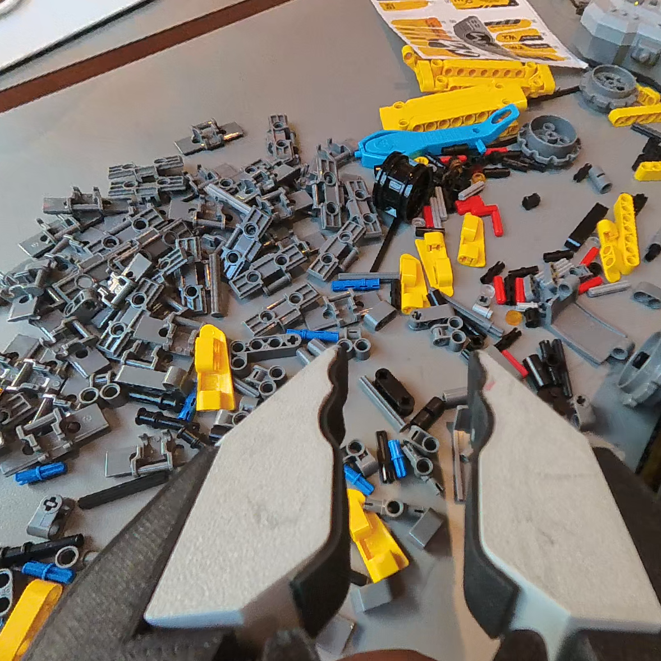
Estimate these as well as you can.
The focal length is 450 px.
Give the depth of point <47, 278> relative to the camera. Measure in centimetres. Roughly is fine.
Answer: The camera is 24 centimetres from point <47, 278>.
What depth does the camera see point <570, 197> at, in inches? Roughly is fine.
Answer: Around 10 inches.
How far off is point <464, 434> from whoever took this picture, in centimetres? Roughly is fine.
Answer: It's about 18 centimetres away.
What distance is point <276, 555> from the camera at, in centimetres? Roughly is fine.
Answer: It's about 7 centimetres away.
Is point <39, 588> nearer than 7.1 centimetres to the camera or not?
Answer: No
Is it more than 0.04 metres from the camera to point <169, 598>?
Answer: Yes
